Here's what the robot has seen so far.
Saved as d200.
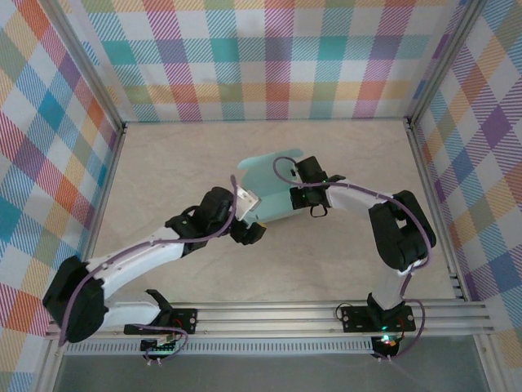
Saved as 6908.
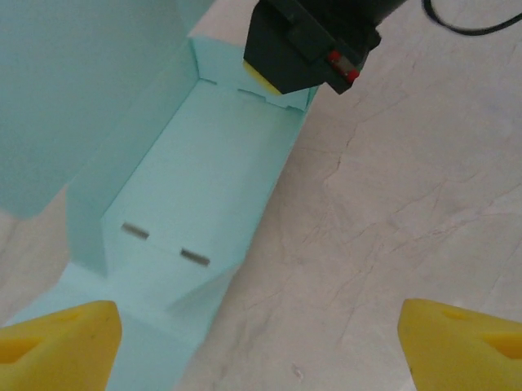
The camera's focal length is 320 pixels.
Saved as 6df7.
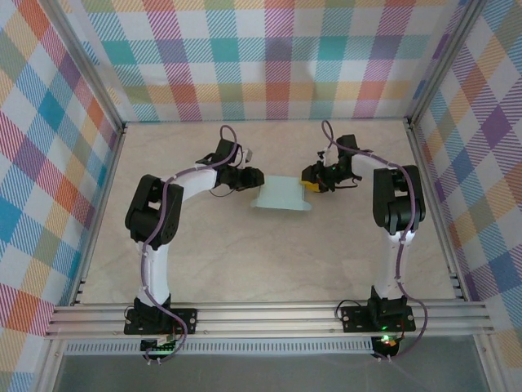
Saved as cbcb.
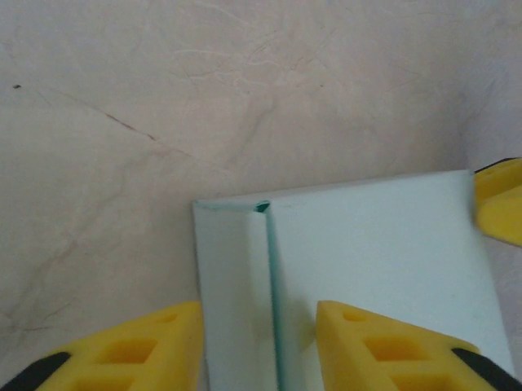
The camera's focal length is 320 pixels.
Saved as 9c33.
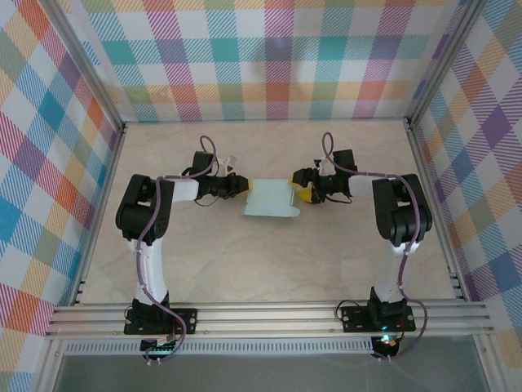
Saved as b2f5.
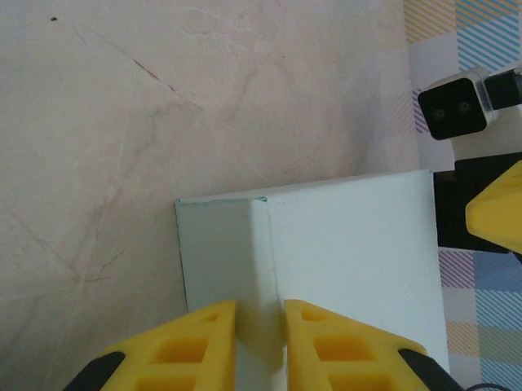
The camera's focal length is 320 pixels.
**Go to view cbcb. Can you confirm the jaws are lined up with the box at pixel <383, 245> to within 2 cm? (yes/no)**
no

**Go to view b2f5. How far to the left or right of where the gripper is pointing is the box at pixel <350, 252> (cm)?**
4 cm right, roughly.

